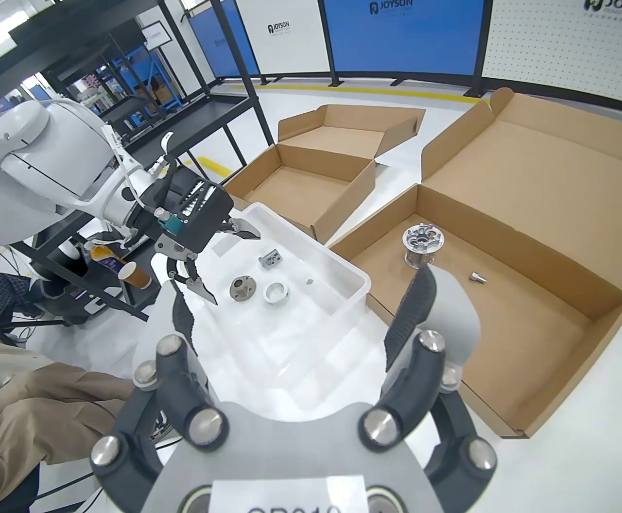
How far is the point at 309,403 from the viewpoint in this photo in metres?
0.318

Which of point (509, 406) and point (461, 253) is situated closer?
point (509, 406)

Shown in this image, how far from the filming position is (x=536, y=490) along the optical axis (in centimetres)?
20.4

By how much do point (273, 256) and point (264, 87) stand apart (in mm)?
3438

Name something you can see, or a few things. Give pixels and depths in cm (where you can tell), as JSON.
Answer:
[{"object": "metal ring", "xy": [275, 291]}, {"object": "flanged hub", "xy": [240, 287], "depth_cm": 44.9}, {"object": "small drilled block", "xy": [269, 258], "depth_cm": 47.4}, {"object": "paper cup", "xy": [131, 273], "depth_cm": 83.0}]

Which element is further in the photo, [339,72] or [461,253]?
[339,72]

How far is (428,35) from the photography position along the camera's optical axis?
4.967 ft

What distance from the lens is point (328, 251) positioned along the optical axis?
345 mm

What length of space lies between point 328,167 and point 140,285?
2.650 ft

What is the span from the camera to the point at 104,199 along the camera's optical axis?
243 mm

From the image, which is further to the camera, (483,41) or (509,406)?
(483,41)

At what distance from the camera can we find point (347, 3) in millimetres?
1729

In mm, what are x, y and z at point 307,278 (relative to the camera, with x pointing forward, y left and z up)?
(438, -2, -45)

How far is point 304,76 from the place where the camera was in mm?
2614

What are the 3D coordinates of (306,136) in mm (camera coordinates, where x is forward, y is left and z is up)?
(674, -1, 346)

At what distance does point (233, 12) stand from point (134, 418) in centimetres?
406.4

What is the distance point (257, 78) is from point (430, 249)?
3874mm

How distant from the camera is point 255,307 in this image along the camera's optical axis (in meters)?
0.434
